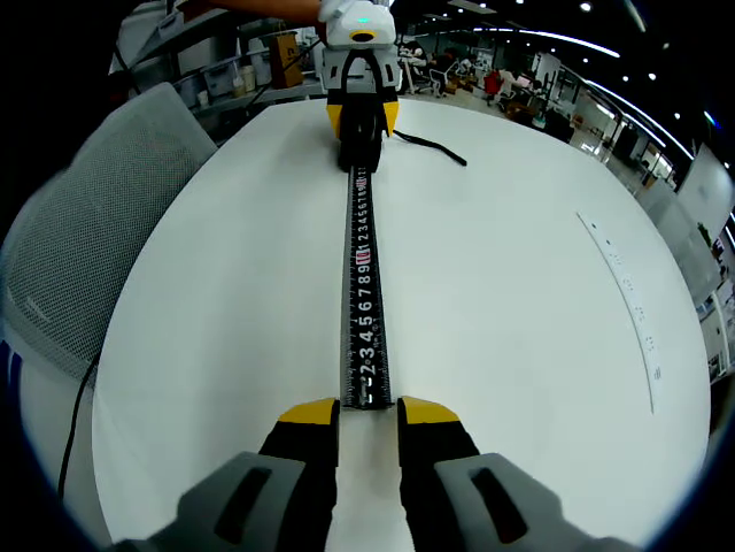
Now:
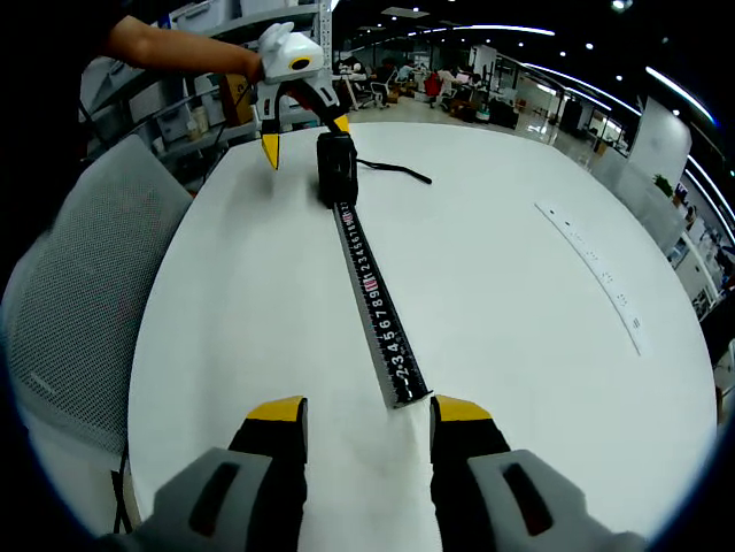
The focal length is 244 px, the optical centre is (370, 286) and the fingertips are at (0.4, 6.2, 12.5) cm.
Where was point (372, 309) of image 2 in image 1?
[356, 286]
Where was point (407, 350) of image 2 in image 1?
[381, 343]
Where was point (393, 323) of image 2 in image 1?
[374, 307]
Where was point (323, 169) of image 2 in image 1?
[344, 129]
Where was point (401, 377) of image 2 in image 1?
[364, 375]
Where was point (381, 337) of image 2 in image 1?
[356, 321]
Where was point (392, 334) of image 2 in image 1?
[369, 319]
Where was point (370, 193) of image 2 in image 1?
[399, 166]
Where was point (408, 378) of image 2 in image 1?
[373, 378]
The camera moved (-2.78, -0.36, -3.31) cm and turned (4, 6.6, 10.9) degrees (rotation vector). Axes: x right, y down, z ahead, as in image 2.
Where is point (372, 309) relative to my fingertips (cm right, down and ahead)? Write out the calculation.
Same point in image 1: (356, 286)
Lens distortion: small
Without the rotation = (356, 286) rotated by (-4, -6.6, -10.9) degrees = (329, 308)
Parallax in x = 329 - 372 = -43 px
Pixels from centre = 329 - 370 = -41 px
Depth = (focal length × move right - pixels from centre × move ahead) / parallax = (244 × (-2.78) - (-41) × (-3.31)) / (-43) = (-678.32 - 135.71) / (-43) = -814.03 / (-43) = 18.9 cm
Right of the camera = (x - centre x) × depth / focal length = (372 - 370) × 18.9 / 244 = 0.2 cm
Down from the camera = (y - centre y) × depth / focal length = (309 - 286) × 18.9 / 244 = 1.8 cm
From the fingertips = (right, down, depth) - fingertips = (0.2, 1.8, 18.9) - (0.4, 6.2, 12.5) = (-0.2, -4.4, 6.4) cm
Would closing now pinch that exact spot? no
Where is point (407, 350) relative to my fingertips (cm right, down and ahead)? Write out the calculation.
Same point in image 1: (381, 343)
Lens distortion: small
Without the rotation = (381, 343) rotated by (-4, -6.6, -10.9) degrees = (365, 361)
Parallax in x = 365 - 407 = -42 px
Pixels from centre = 365 - 370 = -5 px
Depth = (focal length × move right - pixels from centre × move ahead) / parallax = (244 × (-2.78) - (-5) × (-3.31)) / (-42) = (-678.32 - 16.55) / (-42) = -694.87 / (-42) = 16.5 cm
Right of the camera = (x - centre x) × depth / focal length = (407 - 370) × 16.5 / 244 = 2.5 cm
Down from the camera = (y - centre y) × depth / focal length = (350 - 286) × 16.5 / 244 = 4.3 cm
From the fingertips = (right, down, depth) - fingertips = (2.5, 4.3, 16.5) - (0.4, 6.2, 12.5) = (2.1, -1.9, 4.0) cm
Would closing now pinch that exact spot? no
